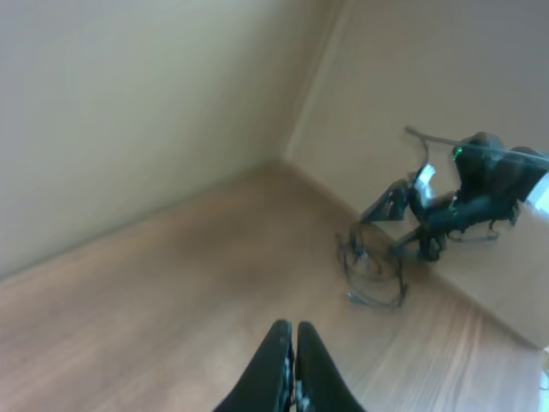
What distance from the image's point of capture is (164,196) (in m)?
0.76

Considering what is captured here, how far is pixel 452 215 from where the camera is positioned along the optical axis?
526 millimetres

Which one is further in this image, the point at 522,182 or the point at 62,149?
the point at 62,149

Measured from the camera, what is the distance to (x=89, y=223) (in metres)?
0.65

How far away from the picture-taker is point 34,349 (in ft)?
1.68

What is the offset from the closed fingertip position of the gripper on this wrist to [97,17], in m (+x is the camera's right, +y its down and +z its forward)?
(-0.212, -0.255, 0.351)

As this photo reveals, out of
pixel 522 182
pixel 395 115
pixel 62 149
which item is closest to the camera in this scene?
pixel 522 182

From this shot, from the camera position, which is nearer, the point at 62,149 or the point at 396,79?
the point at 62,149

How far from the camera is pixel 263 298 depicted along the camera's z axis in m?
0.68

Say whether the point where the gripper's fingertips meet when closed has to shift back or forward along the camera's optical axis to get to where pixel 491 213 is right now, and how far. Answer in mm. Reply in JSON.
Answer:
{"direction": "forward", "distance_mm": 403}

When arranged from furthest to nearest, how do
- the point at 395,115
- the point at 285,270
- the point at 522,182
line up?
the point at 395,115 → the point at 285,270 → the point at 522,182

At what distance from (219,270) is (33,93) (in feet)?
1.31

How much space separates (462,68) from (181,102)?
536 mm

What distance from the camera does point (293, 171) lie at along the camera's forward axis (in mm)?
1035

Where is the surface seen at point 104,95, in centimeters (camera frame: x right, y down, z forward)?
(-23.0, -15.0, 51.8)

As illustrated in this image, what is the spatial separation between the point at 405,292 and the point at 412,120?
1.249 feet

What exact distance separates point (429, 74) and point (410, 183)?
11.79 inches

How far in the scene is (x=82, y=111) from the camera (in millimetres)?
507

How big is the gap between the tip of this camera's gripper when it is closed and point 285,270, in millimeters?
661

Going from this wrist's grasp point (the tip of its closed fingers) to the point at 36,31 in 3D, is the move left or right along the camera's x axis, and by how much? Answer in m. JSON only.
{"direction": "left", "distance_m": 0.258}

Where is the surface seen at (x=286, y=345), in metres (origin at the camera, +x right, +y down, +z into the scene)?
(0.003, 0.030, 0.079)

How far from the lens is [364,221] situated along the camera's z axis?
946mm

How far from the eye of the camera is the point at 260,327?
0.64 meters

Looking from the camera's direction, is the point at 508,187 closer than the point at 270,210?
Yes

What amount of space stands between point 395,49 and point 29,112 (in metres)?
0.67

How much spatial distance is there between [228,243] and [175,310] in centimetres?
18.7

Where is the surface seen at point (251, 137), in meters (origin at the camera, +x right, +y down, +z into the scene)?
(-0.053, -0.159, 0.877)
